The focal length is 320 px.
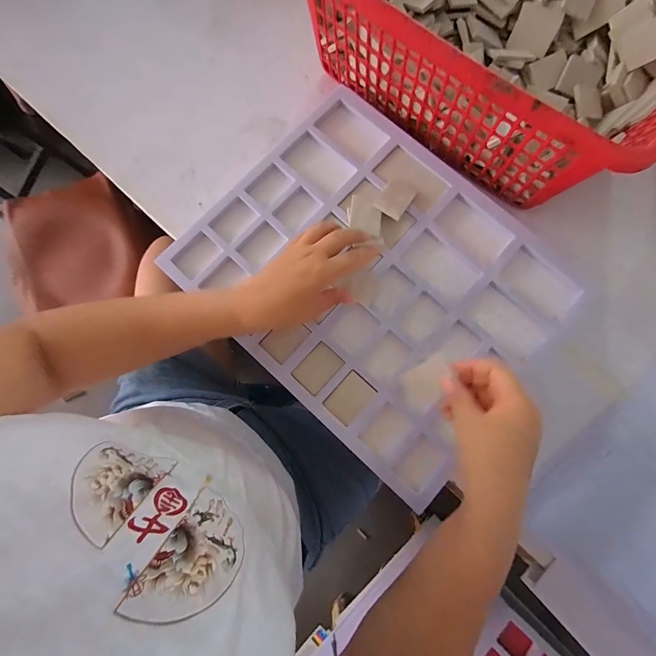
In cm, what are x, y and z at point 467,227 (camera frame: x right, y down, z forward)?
(17.7, -12.8, 40.3)

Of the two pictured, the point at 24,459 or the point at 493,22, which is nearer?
the point at 24,459

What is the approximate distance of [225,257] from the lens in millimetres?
395

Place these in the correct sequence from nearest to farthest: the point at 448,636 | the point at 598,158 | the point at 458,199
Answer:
the point at 448,636, the point at 598,158, the point at 458,199

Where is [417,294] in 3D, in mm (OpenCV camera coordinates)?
(110, -41, 388)

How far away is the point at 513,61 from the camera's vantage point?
0.414m

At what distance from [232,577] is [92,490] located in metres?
0.105

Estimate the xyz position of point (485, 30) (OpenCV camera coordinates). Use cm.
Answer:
(21.5, -40.8, 43.2)

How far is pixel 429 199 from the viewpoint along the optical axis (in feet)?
1.319

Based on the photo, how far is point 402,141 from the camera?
417 millimetres

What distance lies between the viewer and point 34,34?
0.742 metres

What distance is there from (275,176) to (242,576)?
1.390 ft

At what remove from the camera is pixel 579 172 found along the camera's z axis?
34.8 cm

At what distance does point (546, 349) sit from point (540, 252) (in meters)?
0.126

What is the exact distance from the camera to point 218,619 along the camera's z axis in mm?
180

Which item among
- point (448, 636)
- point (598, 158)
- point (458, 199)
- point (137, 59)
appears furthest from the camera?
point (137, 59)

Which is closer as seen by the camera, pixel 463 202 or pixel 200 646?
pixel 200 646

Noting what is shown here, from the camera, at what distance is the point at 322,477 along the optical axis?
486 mm

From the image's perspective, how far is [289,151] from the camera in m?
0.431

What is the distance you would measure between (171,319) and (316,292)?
14.1 centimetres

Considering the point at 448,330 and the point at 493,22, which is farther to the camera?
the point at 493,22

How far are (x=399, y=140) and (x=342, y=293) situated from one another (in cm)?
23.5

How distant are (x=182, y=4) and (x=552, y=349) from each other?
1047mm
